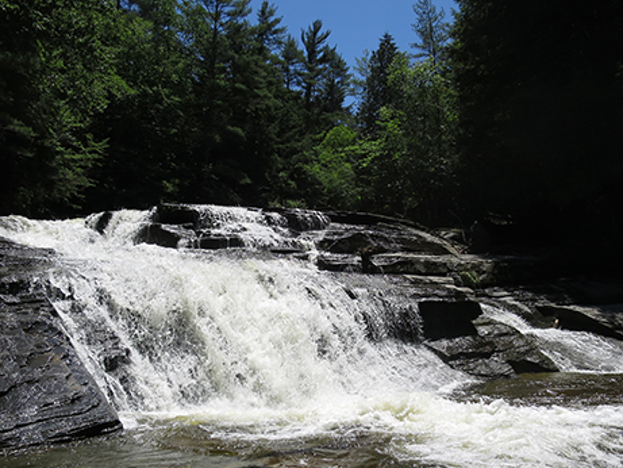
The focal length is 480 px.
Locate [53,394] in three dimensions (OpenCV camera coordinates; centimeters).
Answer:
(-245, 152, 454)

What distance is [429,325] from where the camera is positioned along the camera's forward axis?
30.8ft

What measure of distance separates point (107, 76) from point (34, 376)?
54.1 ft

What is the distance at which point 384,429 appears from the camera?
461 centimetres

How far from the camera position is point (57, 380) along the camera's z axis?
15.5 feet

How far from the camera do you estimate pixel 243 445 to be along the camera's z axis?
13.4 feet

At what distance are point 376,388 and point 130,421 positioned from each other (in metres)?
3.73

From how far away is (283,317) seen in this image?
7683mm

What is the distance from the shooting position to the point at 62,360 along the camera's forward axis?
5079mm

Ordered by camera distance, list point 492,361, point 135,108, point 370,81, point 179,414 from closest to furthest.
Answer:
point 179,414 < point 492,361 < point 135,108 < point 370,81

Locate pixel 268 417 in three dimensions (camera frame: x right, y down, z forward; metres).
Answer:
(-0.48, 2.02, 5.28)

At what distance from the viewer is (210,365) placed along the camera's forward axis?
6.38 meters

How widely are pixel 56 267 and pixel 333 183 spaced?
25624 mm

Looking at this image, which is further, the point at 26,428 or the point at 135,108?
the point at 135,108

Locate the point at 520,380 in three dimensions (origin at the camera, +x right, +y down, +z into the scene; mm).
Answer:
(3365, 2354, 7690)

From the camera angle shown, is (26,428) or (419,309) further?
(419,309)

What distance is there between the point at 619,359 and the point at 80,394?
9.57 m

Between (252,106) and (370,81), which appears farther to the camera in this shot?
(370,81)

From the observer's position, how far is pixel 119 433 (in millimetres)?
4333

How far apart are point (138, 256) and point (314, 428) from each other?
576cm

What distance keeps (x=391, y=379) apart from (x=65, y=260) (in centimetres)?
575

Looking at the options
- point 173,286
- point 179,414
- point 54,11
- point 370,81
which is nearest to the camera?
point 179,414

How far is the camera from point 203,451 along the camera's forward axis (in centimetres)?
389
